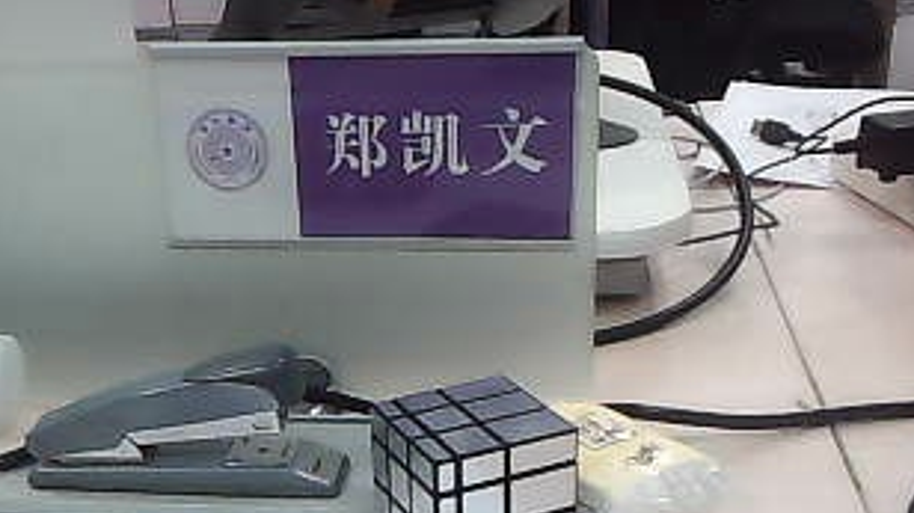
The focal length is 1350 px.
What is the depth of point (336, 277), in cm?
61.1
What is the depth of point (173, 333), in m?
0.64
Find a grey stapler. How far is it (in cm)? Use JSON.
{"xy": [185, 431], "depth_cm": 55.9}
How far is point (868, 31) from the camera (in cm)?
336.3
